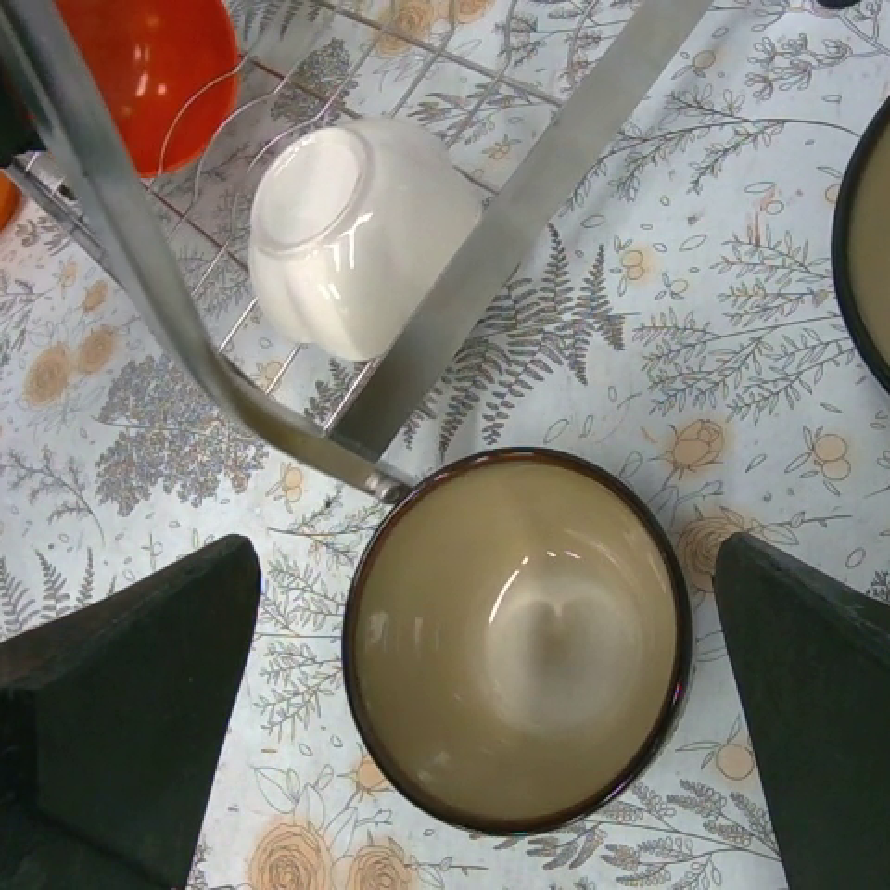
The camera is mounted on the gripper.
> How far does the small brown bowl near (518,610) sit from the small white bowl near (364,203)?
[1] 275 mm
[2] 85 mm
[3] 48 mm
[4] 153 mm
4
> Planning a pinch grasp: is the small white bowl near (364,203) narrower than the 40 mm finger gap?
[1] Yes
[2] No
2
